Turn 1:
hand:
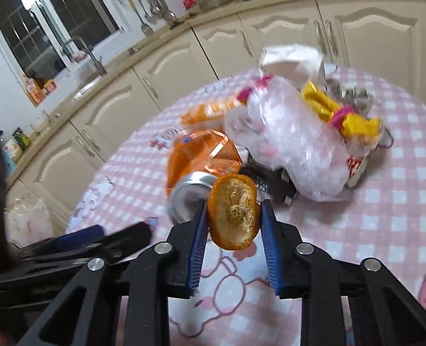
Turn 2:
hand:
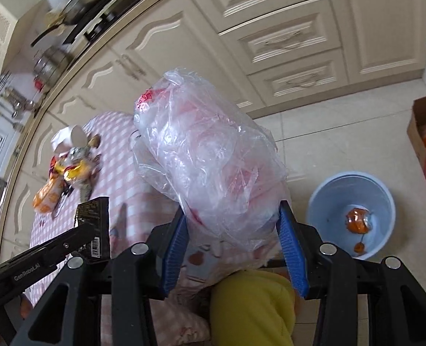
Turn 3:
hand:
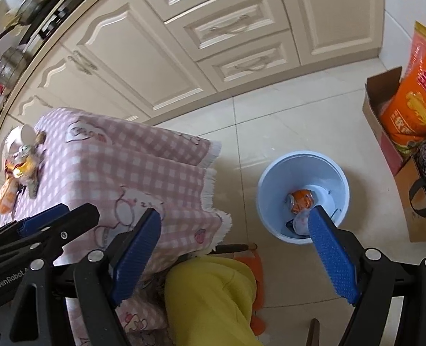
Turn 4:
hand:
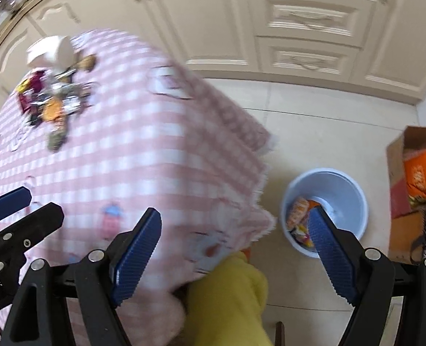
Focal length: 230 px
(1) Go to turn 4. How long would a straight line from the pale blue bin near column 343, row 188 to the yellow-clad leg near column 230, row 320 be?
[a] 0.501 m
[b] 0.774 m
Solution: a
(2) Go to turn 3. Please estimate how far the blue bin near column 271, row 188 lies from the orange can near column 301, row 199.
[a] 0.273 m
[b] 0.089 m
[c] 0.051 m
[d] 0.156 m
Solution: d
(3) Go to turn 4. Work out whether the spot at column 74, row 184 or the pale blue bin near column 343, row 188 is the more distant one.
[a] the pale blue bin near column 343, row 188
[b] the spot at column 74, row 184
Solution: a
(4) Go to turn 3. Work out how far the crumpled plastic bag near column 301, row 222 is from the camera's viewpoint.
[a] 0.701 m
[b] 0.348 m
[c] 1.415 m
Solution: a
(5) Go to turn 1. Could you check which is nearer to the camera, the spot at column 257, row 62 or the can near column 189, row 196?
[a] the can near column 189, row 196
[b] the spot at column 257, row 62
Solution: a
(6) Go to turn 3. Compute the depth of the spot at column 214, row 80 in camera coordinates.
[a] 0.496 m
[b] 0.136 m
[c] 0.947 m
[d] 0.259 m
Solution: c
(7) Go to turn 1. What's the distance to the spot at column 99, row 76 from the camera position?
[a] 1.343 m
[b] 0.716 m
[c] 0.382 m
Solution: a
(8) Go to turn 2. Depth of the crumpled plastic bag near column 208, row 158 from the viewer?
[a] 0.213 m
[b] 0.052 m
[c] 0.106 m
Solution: c
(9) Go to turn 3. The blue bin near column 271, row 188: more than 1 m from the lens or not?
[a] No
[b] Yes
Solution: a
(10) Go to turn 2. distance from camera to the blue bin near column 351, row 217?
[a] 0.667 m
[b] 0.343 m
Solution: a
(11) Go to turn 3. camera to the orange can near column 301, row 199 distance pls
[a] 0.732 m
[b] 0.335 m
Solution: a
